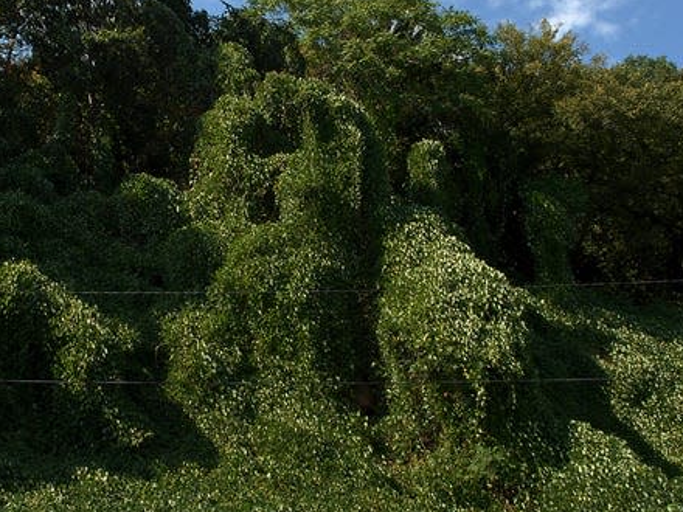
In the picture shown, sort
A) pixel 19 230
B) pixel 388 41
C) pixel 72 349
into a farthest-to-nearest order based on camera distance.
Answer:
pixel 388 41
pixel 19 230
pixel 72 349

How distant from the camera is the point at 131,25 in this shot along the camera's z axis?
2690 cm

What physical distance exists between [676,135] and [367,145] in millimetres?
16321

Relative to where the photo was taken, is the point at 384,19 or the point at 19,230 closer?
the point at 19,230

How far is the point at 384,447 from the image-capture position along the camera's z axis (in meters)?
19.7

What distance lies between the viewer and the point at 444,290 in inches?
782

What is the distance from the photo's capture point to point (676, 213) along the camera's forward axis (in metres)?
35.2

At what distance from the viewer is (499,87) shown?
34.4m

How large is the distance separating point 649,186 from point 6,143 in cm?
2436

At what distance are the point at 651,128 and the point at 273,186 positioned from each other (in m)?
16.9

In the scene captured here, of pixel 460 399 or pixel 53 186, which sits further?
pixel 53 186

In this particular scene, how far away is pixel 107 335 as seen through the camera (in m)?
18.3

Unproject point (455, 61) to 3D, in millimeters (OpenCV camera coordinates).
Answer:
(4114, -7104, 31351)

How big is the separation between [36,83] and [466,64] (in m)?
15.5

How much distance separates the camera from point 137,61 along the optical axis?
26.7m

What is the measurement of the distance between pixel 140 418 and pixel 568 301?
15817mm

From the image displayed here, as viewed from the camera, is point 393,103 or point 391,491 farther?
point 393,103

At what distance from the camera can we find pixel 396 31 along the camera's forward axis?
32.0 meters

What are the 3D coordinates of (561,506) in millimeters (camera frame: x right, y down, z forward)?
(4464, 5133, 17608)

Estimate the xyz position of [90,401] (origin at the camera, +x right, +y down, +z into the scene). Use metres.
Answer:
(-5.46, 3.16, 17.92)

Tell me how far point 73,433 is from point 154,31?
46.6ft

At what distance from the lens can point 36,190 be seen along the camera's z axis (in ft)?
80.1

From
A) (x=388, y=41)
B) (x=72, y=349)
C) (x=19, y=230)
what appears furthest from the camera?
(x=388, y=41)
